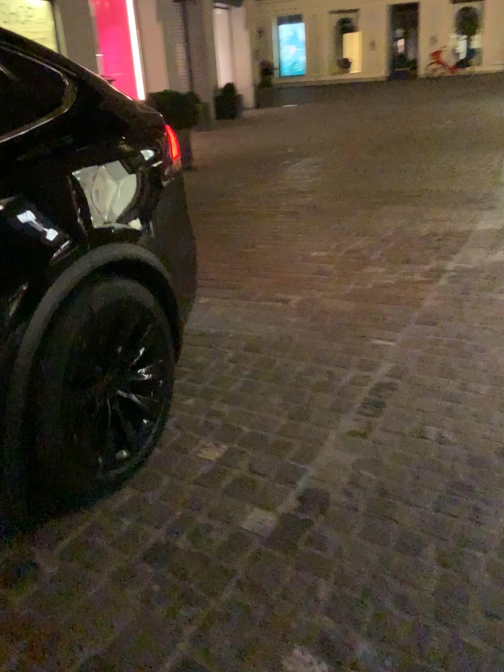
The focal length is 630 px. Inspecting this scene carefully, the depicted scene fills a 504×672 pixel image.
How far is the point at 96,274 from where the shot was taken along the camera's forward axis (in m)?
1.90

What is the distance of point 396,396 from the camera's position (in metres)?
2.62

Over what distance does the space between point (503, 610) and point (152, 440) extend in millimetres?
1272

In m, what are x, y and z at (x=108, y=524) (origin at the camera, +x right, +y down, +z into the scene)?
(-0.46, 0.59, 2.03)

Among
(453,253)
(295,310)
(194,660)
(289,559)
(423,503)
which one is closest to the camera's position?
(194,660)

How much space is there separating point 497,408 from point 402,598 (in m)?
1.04

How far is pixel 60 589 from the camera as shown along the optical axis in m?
1.80

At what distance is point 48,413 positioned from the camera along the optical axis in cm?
178

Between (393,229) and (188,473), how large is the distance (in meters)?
3.17

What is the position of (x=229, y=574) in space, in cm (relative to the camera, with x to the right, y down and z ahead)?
(-6, 67, 180)

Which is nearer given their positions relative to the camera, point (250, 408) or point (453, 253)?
point (250, 408)

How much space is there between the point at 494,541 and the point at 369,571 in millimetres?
382

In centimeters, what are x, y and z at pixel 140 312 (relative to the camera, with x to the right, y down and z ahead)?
(-38, -8, 214)

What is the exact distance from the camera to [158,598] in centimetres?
175

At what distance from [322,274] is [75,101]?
7.25 feet

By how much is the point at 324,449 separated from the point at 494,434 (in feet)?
2.04

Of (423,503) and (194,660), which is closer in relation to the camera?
(194,660)

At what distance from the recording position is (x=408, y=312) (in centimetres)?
338

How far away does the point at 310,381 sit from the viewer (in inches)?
109

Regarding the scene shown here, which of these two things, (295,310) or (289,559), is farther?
(295,310)

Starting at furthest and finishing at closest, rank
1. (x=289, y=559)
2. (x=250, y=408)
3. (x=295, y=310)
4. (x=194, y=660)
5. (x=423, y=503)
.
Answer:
(x=295, y=310) > (x=250, y=408) > (x=423, y=503) > (x=289, y=559) > (x=194, y=660)

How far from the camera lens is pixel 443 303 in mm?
3463

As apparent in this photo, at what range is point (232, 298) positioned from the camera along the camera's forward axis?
3782 millimetres
